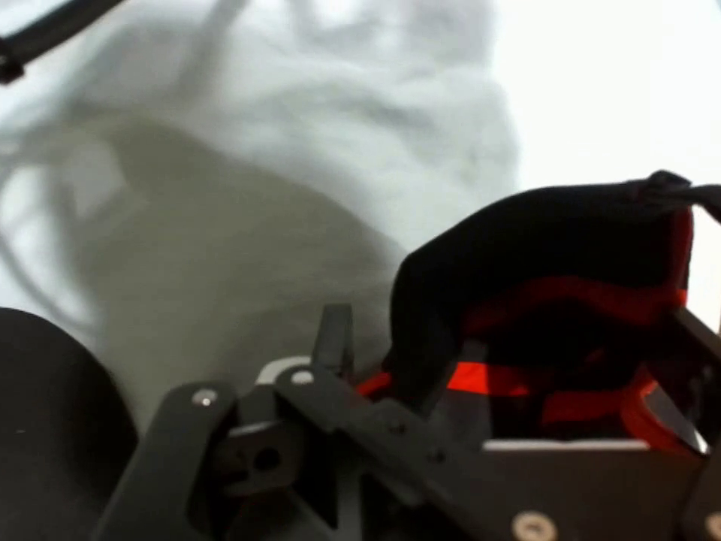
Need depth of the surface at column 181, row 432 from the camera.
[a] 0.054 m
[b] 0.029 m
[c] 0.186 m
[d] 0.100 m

[d] 0.100 m

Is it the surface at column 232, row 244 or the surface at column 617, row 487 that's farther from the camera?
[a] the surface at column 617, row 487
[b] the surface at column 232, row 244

[b] the surface at column 232, row 244

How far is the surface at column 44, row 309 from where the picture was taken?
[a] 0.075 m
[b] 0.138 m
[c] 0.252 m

[c] 0.252 m

